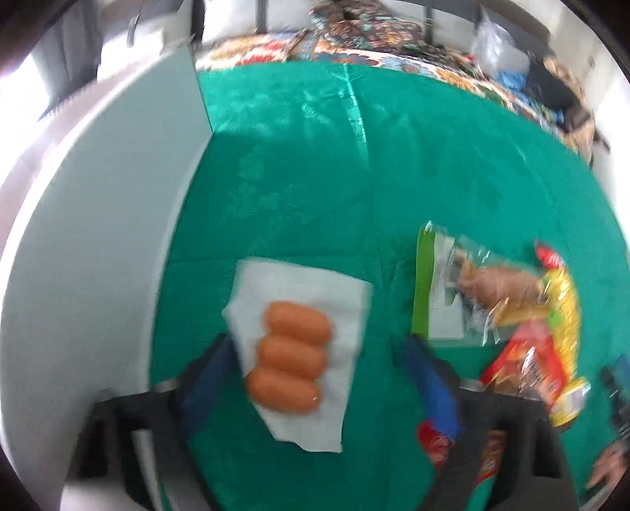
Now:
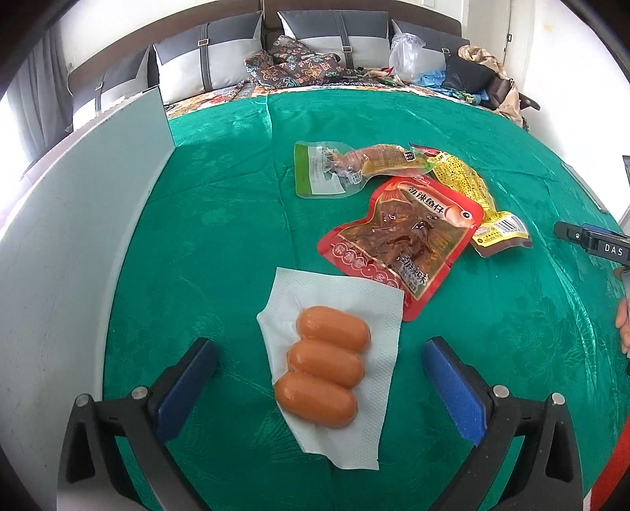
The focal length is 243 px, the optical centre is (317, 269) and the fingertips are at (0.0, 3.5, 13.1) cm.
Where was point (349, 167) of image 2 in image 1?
[481, 299]
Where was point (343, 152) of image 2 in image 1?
[477, 261]
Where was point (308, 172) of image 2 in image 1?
[429, 288]
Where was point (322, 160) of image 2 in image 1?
[447, 262]
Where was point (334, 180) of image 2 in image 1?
[455, 307]
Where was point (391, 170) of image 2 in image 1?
[520, 321]
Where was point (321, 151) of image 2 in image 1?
[450, 249]
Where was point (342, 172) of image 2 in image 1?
[469, 299]
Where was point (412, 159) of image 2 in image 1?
[543, 302]
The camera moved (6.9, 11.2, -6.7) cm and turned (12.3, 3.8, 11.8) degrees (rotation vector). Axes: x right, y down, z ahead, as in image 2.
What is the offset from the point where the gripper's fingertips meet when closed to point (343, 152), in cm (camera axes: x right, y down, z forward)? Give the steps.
Same point in image 1: (477, 261)
Lens distortion: significant, but it mostly cancels in the depth
Without the rotation = (477, 261) rotated by (-12.3, -3.8, -11.8) degrees = (456, 283)
Shift in y = 283 − 152 = 131 px
Pixels from centre = 283 − 269 = 14 px
Depth = (focal length × move down − pixels from centre × move ahead) / shift = (243 × 11.2 − 14 × (-6.7)) / 131 = (2721.6 − (-93.8)) / 131 = 2815.4 / 131 = 21.5 cm
Right of the camera ≈ 2.4 cm
Down from the camera ≈ -11.4 cm
Offset = (right, down, depth) − fingertips = (2.4, -11.4, 21.5) − (0.0, 3.5, 13.1) = (2.4, -14.9, 8.4) cm
If I closed now, would that point be between the fingertips? no
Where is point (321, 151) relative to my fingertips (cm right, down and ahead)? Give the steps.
Same point in image 1: (450, 249)
Lens distortion: significant, but it mostly cancels in the depth
Without the rotation = (450, 249) rotated by (-12.3, -3.8, -11.8) degrees = (428, 277)
Shift in y = 277 − 151 = 126 px
Pixels from centre = 277 − 269 = 8 px
Depth = (focal length × move down − pixels from centre × move ahead) / shift = (243 × 11.2 − 8 × (-6.7)) / 126 = (2721.6 − (-53.6)) / 126 = 2775.2 / 126 = 22.0 cm
Right of the camera ≈ 0.3 cm
Down from the camera ≈ -11.7 cm
Offset = (right, down, depth) − fingertips = (0.3, -11.7, 22.0) − (0.0, 3.5, 13.1) = (0.3, -15.2, 8.9) cm
If I closed now, would that point be between the fingertips? no
